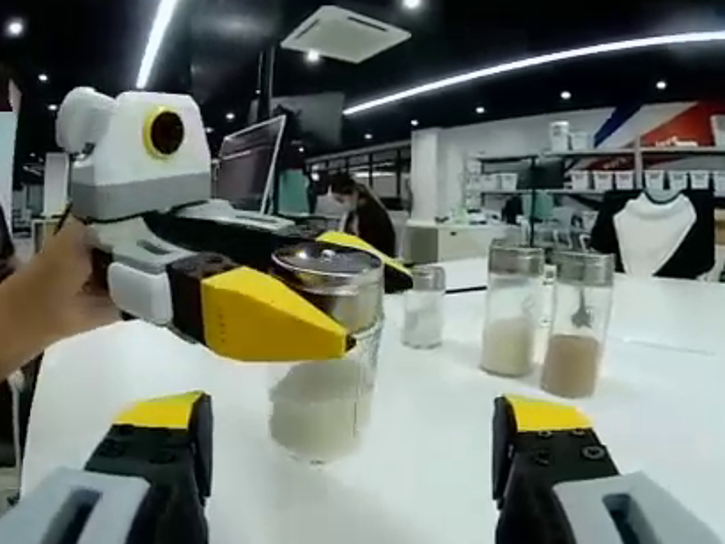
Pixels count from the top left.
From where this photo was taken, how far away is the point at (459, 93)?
511 centimeters.

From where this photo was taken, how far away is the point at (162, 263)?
12 centimeters.

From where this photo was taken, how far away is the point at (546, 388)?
29 centimeters.

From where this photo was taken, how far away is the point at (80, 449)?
17 centimeters.

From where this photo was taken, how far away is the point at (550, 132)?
458 centimeters.

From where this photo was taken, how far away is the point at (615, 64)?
340 centimeters.

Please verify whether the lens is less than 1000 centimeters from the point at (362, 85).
Yes.

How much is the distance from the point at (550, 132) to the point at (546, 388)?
538 centimeters.

